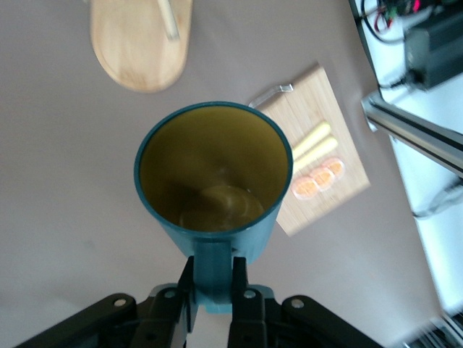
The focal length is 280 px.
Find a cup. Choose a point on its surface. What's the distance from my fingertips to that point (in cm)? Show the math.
Where the fingertips would meet: pixel (216, 283), depth ≈ 16.4 cm
Cup: pixel (214, 163), depth ≈ 20.0 cm
Ahead = object depth − fingertip depth = 20.0 − 16.4 = 3.6 cm
Right of the fingertips ≈ -0.3 cm
Down from the fingertips ≈ -7.2 cm
Distance = √(ahead² + right² + down²) = √(3.6² + (-0.3)² + (-7.2)²) = 8.1 cm
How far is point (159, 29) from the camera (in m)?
0.422
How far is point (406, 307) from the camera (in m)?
1.141
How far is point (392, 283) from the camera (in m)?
1.007
